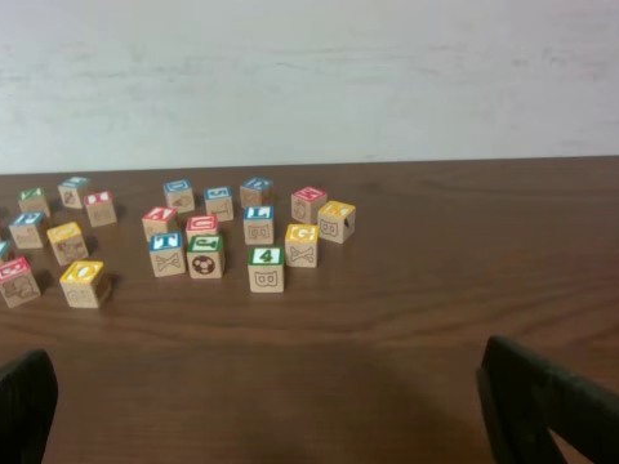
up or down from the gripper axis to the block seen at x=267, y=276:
Down.
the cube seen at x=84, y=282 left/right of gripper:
Left.
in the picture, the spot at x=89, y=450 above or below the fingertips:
Below.
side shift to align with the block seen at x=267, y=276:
Right by 0.6 cm.
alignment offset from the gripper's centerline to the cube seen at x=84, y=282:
Left by 15.0 cm and down by 11.7 cm.
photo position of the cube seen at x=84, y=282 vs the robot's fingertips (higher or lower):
Higher.
